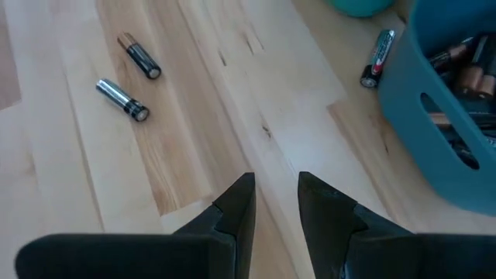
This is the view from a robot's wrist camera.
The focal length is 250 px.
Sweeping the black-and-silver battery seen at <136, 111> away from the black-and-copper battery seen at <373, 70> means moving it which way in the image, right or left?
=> left
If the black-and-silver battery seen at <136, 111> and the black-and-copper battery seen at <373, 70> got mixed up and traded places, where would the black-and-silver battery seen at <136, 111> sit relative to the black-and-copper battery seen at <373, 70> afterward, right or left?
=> right
